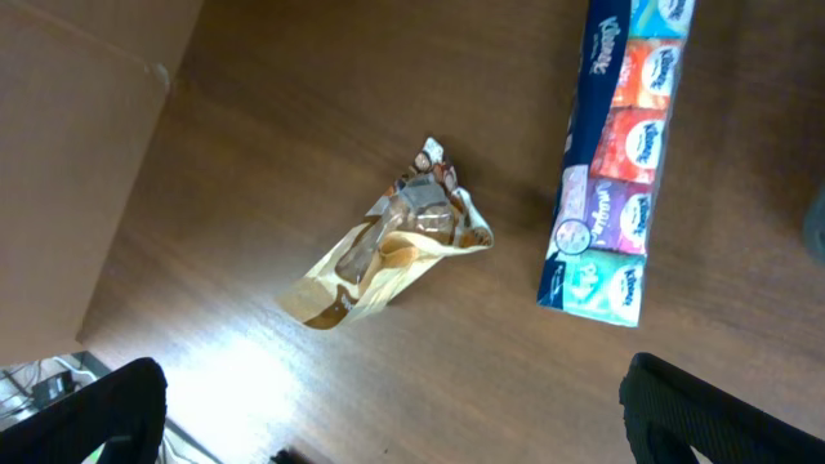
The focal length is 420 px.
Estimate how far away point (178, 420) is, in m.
0.507
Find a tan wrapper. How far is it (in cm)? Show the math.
Position in the image: (422, 226)
Endpoints: (332, 327), (462, 189)
Apparent size = √((462 - 332)² + (327 - 189)²) = 190 px
Physical size ≈ 17.3 cm
Depth = focal length × physical size / apparent size = 420 × 17.3 / 190 = 38.2 cm
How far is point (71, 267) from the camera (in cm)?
53.4
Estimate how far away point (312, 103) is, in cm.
47.3
